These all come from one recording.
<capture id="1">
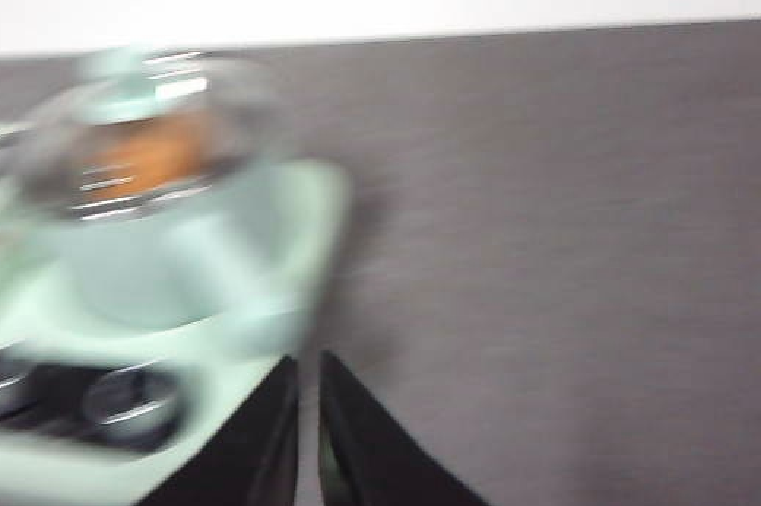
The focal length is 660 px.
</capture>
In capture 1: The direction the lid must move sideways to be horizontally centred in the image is right.
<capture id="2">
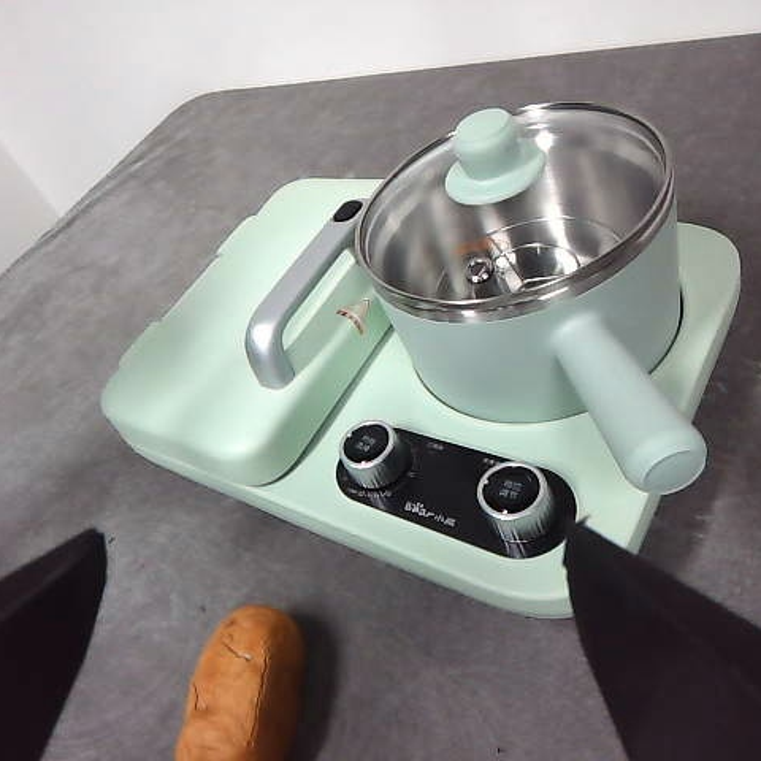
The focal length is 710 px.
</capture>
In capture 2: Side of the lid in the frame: right.
